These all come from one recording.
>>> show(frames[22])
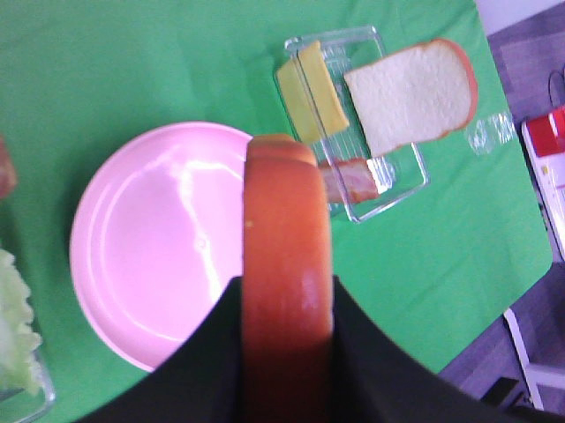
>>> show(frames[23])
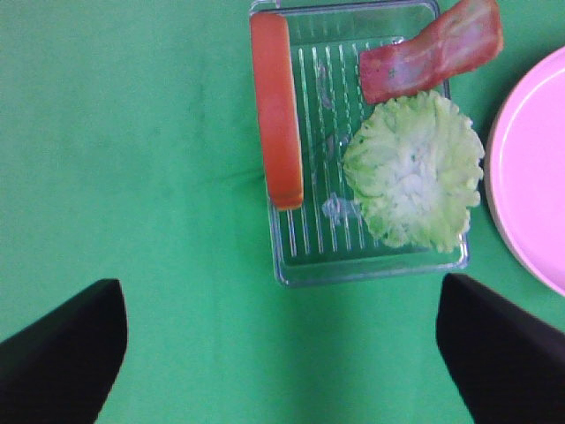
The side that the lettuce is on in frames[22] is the left.
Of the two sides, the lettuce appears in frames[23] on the right.
